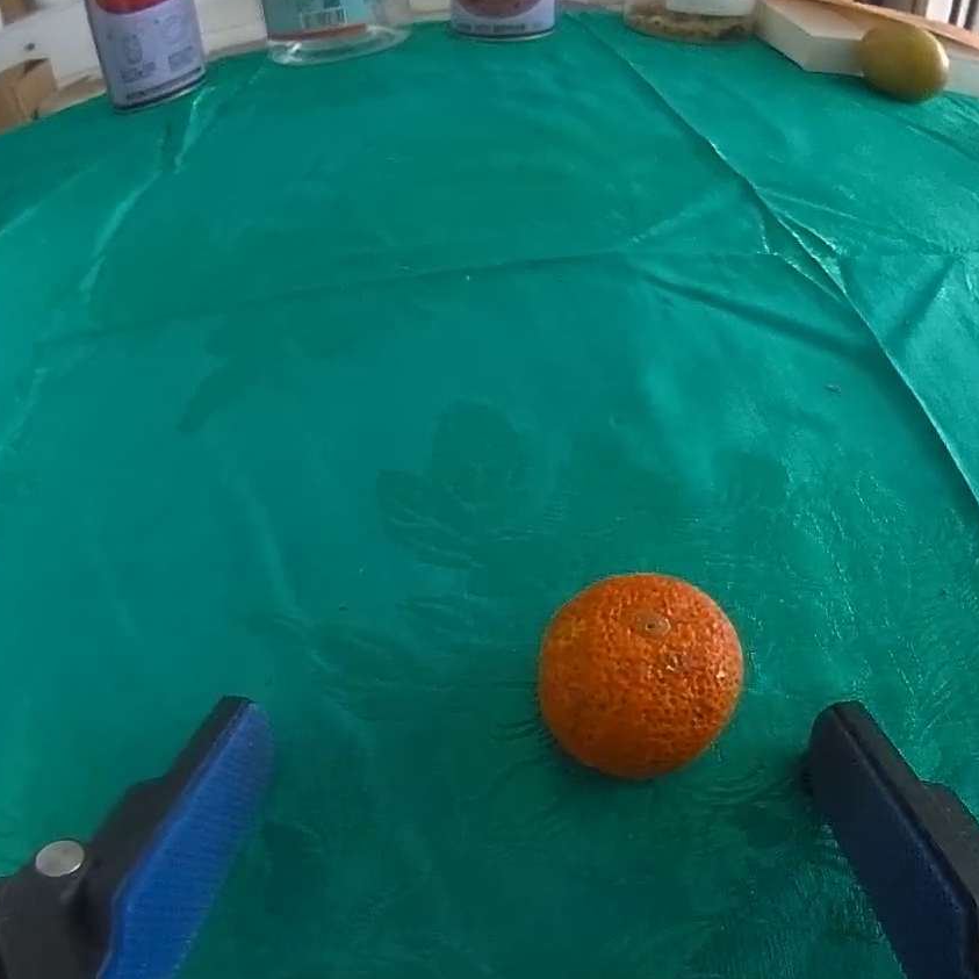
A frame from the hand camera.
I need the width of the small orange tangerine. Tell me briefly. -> About 3.1 centimetres.
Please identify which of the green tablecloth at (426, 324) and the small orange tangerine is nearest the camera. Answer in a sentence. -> The small orange tangerine is the nearer one.
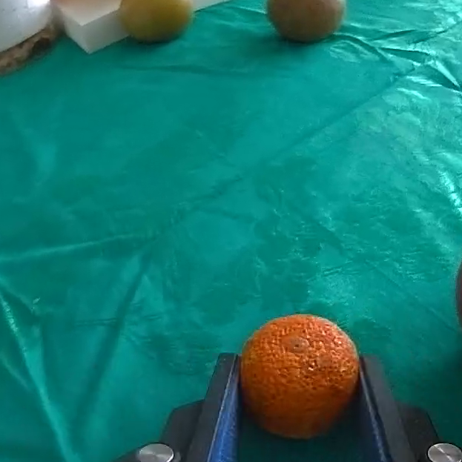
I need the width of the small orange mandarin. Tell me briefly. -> About 2.9 centimetres.
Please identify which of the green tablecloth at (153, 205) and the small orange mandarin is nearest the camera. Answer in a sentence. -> The small orange mandarin is the nearer one.
